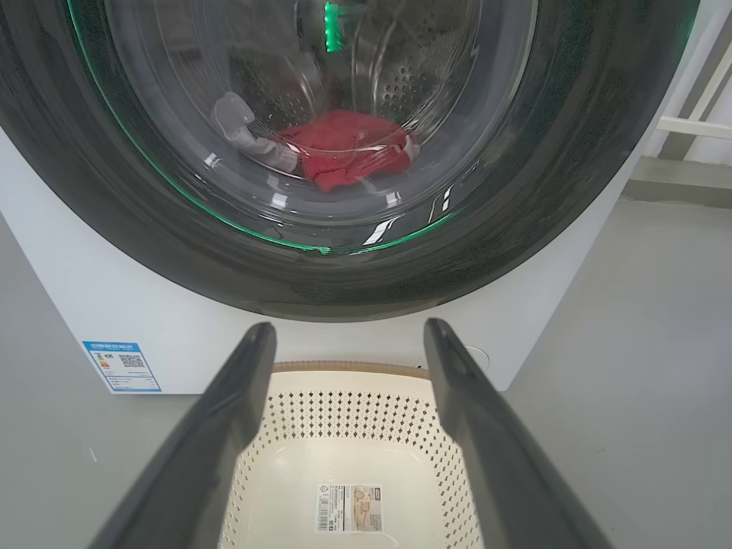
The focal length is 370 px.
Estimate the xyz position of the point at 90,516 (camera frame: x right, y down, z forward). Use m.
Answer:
(-0.308, 0.271, 0.383)

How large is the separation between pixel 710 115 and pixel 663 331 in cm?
90.6

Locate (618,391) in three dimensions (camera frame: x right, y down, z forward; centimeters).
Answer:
(44.5, 20.7, 63.6)

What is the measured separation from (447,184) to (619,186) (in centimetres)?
15.9

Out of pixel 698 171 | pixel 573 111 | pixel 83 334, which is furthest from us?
pixel 698 171

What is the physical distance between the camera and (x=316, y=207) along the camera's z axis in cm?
38.4

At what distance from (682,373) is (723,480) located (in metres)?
0.215

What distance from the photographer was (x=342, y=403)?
468mm

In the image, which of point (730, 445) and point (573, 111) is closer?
point (573, 111)

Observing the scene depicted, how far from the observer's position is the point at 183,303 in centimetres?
40.0

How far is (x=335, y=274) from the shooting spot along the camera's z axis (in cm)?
36.9

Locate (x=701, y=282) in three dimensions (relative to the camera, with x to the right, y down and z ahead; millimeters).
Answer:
(886, 20, 949)

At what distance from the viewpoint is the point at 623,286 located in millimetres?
880

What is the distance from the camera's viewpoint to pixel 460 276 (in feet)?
1.222

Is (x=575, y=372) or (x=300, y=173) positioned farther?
(x=575, y=372)

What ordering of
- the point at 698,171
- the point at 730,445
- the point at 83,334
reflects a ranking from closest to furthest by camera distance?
1. the point at 83,334
2. the point at 730,445
3. the point at 698,171

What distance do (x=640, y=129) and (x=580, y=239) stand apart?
0.120 meters

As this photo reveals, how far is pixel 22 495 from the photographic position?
38.4 cm

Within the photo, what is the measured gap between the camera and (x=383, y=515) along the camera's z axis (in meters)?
0.430

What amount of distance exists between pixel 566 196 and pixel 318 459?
0.417 m

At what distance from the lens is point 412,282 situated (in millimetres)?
376

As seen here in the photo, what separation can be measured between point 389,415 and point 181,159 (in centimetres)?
37.7
